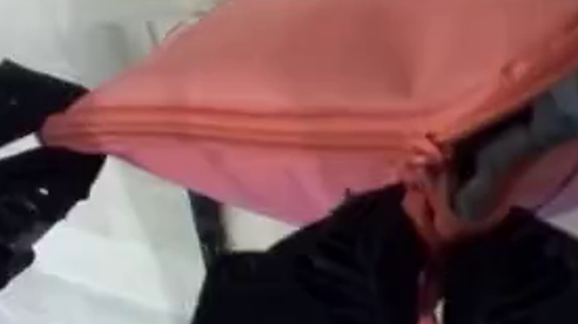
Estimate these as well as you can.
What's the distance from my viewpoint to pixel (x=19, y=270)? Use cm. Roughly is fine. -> 30 centimetres.
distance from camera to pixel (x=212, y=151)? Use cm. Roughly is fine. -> 24 centimetres.
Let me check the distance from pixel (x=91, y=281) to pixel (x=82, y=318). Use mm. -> 50 millimetres.
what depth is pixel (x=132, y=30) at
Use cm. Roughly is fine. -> 41 centimetres.
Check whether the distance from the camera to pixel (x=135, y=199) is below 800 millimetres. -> Yep.
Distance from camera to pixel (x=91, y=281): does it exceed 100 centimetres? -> Nope.
